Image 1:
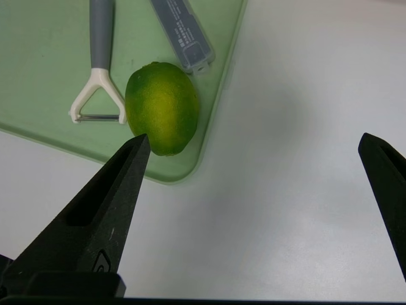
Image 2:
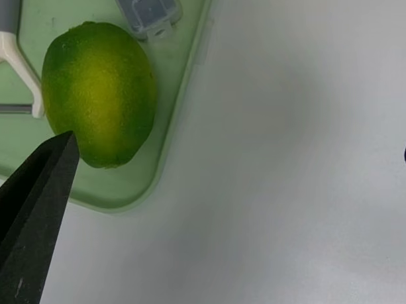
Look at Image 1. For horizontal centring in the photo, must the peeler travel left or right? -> right
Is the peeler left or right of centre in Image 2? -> left
